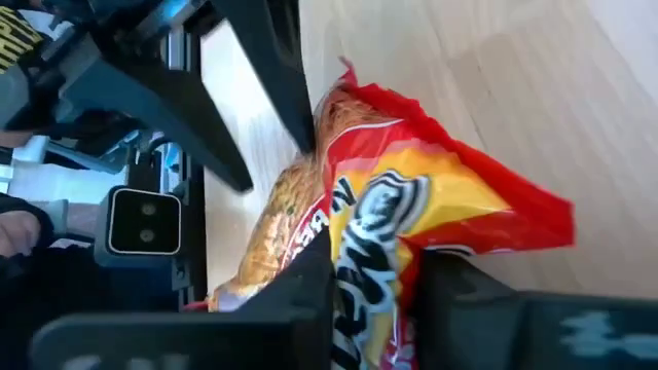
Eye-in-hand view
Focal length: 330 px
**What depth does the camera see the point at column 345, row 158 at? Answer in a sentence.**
It's about 10.1cm away.

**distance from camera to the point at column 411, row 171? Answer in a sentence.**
The camera is 8.2cm from the point at column 411, row 171.

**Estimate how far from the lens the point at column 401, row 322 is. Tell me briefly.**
Close to 8.0cm.

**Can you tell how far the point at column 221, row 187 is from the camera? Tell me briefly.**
Around 23.1cm.

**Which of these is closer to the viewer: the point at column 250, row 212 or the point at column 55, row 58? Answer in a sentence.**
The closer one is the point at column 55, row 58.

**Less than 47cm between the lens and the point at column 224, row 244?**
Yes

